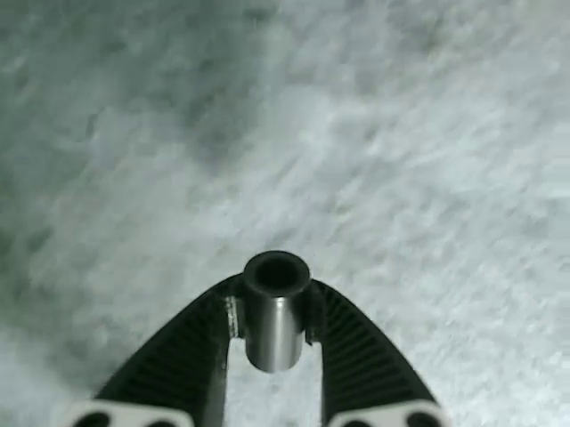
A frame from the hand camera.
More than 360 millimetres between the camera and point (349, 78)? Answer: no
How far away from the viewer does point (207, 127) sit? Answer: About 170 millimetres.
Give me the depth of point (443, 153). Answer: That's 171 millimetres.
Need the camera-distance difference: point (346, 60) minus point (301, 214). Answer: Around -32 millimetres, I think.
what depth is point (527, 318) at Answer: Maybe 210 millimetres.
